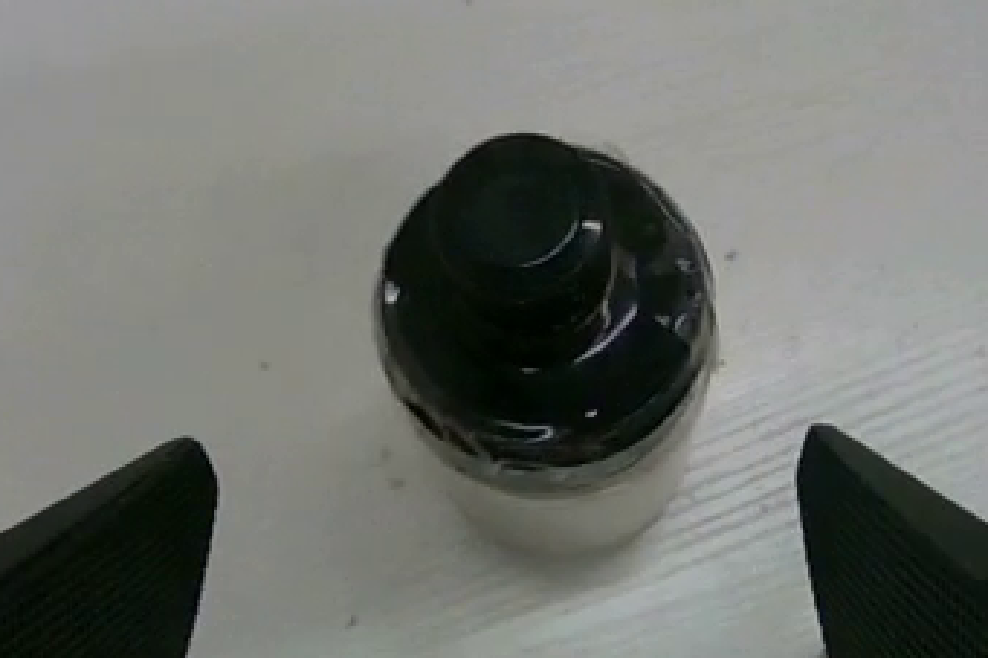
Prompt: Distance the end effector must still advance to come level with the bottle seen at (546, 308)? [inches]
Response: The bottle seen at (546, 308): 1.1 in.

